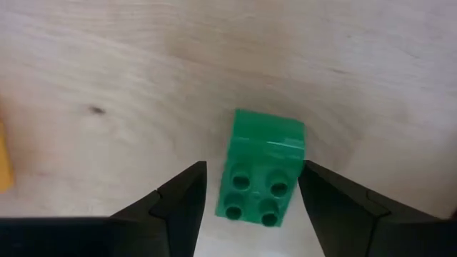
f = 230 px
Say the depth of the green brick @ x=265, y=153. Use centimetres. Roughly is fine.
9 centimetres
